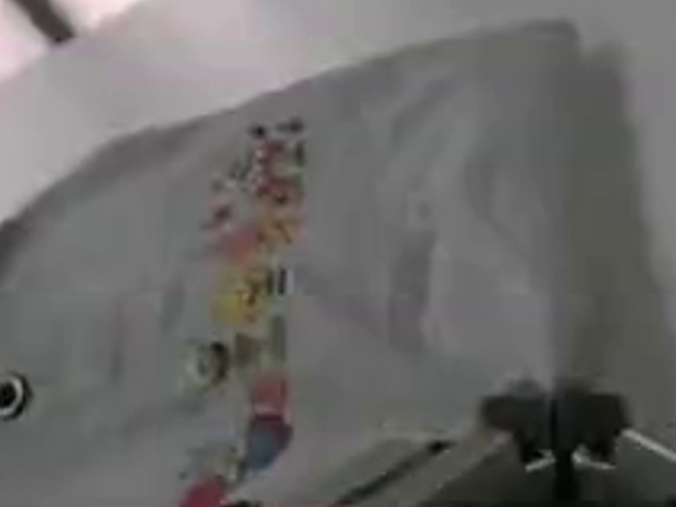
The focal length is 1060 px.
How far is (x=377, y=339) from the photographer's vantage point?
11.24 inches

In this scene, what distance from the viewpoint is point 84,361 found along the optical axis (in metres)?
0.369

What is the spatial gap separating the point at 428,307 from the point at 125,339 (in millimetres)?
122

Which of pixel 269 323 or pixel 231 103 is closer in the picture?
pixel 269 323

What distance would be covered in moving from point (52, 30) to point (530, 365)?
6.305ft

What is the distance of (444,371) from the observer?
26.2cm

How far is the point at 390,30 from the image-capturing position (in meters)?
0.435

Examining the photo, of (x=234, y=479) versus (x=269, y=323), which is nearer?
(x=234, y=479)

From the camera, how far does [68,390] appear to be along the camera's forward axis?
362 mm

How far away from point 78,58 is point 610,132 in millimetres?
418

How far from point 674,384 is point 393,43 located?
0.236 m

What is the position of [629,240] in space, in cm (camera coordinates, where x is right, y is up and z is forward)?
(7.5, 0.3, 26.4)

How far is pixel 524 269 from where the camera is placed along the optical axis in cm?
26.7

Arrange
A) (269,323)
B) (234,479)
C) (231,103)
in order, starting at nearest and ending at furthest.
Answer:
1. (234,479)
2. (269,323)
3. (231,103)

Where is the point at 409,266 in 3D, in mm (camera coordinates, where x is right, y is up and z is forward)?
(21, -3, 299)

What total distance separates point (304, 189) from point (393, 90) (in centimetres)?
4.7

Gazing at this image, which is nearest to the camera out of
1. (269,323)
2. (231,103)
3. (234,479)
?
(234,479)

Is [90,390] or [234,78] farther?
[234,78]

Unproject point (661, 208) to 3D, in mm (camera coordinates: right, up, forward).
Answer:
(84, 11, 264)

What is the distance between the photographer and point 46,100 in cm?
61.7

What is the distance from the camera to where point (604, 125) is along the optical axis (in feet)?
0.991

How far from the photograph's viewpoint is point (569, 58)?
13.03 inches

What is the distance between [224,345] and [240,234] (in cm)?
5.0
